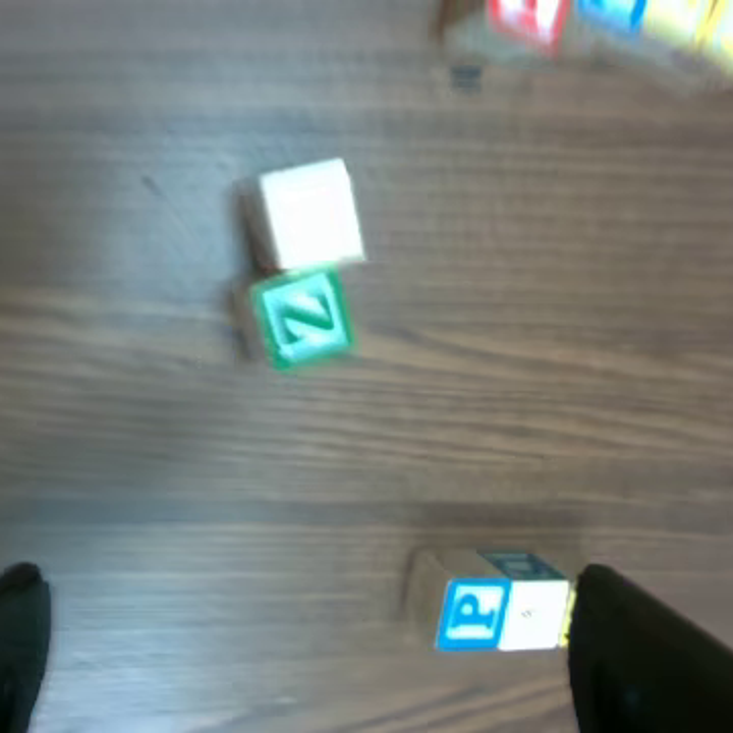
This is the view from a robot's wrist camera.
How far are the tips of the gripper jaws from the cube @ column 300, row 304? -> 13.8 cm.
Figure out the three-component gripper-frame offset to the whitish block @ column 304, row 202. -> 0.2 cm right, 2.5 cm up, 14.8 cm forward.
